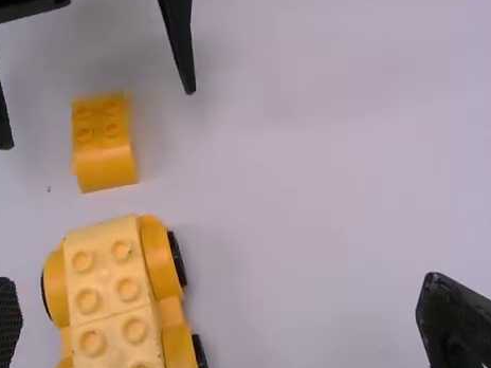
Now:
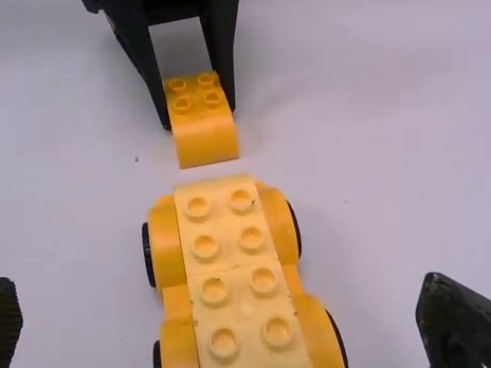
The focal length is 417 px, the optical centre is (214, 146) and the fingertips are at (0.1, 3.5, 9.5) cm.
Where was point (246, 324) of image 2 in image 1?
out of view
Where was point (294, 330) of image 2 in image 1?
out of view
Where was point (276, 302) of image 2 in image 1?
[143, 348]
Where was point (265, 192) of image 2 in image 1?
[148, 231]
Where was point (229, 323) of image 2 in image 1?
out of view
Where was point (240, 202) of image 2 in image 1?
[120, 251]
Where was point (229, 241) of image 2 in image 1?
[107, 292]
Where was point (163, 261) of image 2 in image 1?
[56, 307]
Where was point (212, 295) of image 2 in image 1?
[88, 347]
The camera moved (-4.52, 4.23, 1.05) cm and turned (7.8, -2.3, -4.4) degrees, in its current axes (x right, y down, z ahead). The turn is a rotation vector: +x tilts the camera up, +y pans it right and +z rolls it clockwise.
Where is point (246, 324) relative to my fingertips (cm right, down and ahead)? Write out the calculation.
Same point in image 1: out of view, so can't triangulate
Depth by eye ≈ 12.5 cm
Right of the camera = (x - centre x) × depth / focal length = (246 - 214) × 12.5 / 417 = 1.0 cm
Down from the camera = (y - centre y) × depth / focal length = (324 - 146) × 12.5 / 417 = 5.3 cm
From the fingertips = (right, down, depth) - fingertips = (1.0, 5.3, 12.5) - (0.1, 3.5, 9.5) = (0.9, 1.8, 3.0) cm
Is that point where the fingertips would close? no
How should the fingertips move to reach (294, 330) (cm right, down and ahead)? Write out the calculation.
Same point in image 1: out of view, so can't triangulate
Depth by eye ≈ 12.3 cm
Right of the camera = (x - centre x) × depth / focal length = (294 - 214) × 12.3 / 417 = 2.4 cm
Down from the camera = (y - centre y) × depth / focal length = (330 - 146) × 12.3 / 417 = 5.4 cm
From the fingertips = (right, down, depth) - fingertips = (2.4, 5.4, 12.3) - (0.1, 3.5, 9.5) = (2.3, 1.9, 2.8) cm
Is that point where the fingertips would close? no
